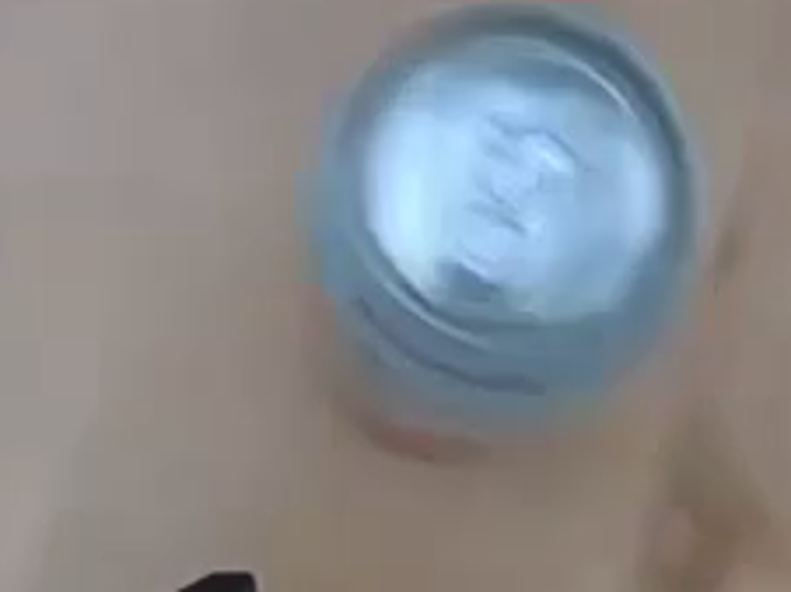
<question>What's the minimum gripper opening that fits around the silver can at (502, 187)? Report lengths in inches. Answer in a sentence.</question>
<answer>The width of the silver can at (502, 187) is 2.4 in.</answer>
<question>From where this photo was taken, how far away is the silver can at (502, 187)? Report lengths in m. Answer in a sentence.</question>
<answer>The z-distance from the camera to the silver can at (502, 187) is 0.171 m.</answer>
